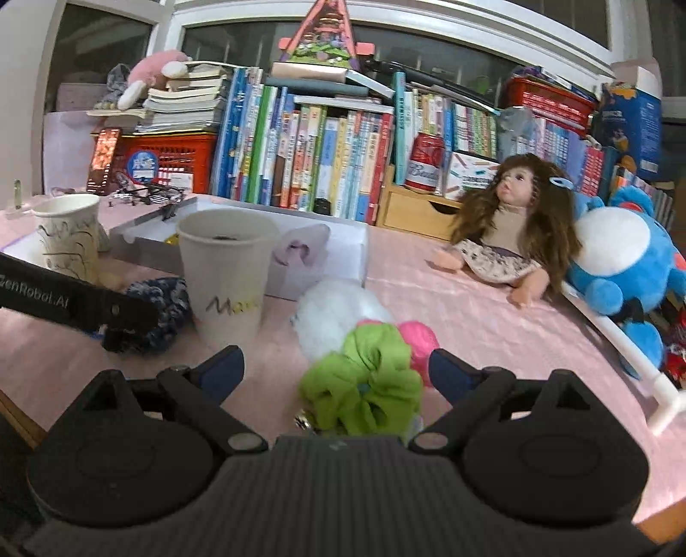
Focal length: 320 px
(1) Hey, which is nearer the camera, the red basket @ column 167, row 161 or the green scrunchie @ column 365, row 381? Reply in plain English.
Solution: The green scrunchie.
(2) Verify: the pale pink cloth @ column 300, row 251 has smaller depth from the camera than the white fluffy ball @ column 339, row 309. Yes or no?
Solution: no
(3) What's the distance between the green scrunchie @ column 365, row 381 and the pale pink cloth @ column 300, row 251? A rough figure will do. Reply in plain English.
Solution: I get 19 cm.
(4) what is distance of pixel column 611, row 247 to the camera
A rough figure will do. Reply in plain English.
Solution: Its depth is about 30 cm.
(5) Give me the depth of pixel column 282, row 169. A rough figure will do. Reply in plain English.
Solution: Pixel column 282, row 169 sits about 64 cm away.
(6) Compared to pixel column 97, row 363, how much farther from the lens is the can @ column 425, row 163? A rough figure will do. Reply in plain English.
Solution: 39 cm more distance.
